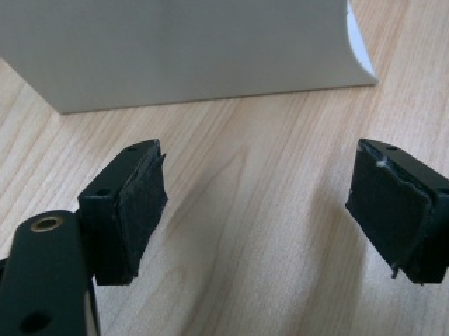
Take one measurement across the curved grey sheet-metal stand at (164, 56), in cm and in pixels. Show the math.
True size ≈ 14.6 cm
Opposite edges: (2, 56), (368, 56)
Apparent size = 368 - 2 = 366 px
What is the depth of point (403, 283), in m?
0.10
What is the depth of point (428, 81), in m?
0.13
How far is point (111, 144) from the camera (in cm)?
12.3
